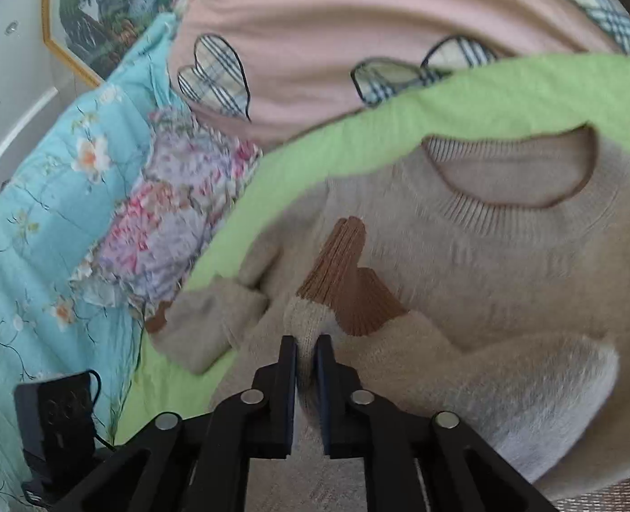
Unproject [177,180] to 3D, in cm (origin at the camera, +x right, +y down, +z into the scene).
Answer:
(-27.5, -15.7, 49.6)

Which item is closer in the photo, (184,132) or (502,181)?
(502,181)

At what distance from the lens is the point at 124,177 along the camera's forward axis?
477mm

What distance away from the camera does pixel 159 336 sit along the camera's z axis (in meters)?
0.394

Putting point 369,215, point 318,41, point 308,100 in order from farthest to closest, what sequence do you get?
1. point 308,100
2. point 318,41
3. point 369,215

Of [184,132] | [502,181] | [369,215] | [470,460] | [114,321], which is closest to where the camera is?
[470,460]

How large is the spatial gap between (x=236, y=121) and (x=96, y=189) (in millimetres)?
326

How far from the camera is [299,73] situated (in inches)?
13.69

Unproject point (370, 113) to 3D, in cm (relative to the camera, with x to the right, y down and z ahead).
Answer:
(7.9, -19.9, 34.7)

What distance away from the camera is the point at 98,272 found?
437 millimetres

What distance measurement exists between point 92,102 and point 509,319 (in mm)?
782

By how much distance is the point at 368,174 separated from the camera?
0.882 ft

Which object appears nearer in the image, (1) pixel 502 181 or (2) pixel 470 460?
(2) pixel 470 460

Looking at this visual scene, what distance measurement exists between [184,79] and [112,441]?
0.743m

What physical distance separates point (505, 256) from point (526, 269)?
0.060 feet

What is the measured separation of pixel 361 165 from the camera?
309mm

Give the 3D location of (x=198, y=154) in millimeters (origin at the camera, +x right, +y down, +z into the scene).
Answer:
(-244, -219, 524)

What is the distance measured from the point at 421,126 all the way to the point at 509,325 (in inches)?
9.06

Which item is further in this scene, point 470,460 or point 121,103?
point 121,103

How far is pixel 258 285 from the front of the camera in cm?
31.0

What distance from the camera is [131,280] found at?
1.546 feet

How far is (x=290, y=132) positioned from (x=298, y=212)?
240mm

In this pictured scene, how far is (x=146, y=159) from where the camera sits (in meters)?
0.496
